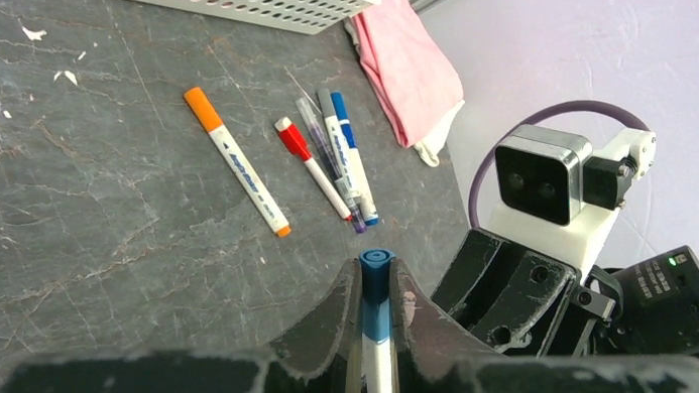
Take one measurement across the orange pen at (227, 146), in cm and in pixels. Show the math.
True span ≈ 12.1 cm
Endpoints: (191, 90), (285, 235)
Apparent span = √((285 - 191)² + (235 - 90)²) = 173 px
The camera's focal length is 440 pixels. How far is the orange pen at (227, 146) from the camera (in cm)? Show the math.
Depth = focal length × true span / apparent span = 440 × 12.1 / 173 = 30.8 cm
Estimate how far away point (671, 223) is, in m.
0.615
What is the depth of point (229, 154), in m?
0.310
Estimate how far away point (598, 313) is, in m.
0.191
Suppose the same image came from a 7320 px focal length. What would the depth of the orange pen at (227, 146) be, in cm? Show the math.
Depth = focal length × true span / apparent span = 7320 × 12.1 / 173 = 512.0 cm
